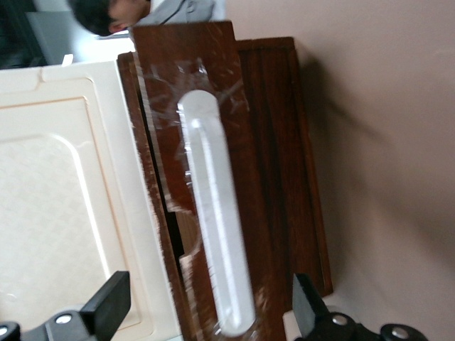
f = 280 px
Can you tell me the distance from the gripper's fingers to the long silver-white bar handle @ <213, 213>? ~2.6 inches
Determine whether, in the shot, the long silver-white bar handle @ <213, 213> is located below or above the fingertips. above
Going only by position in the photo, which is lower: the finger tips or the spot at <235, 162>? the finger tips
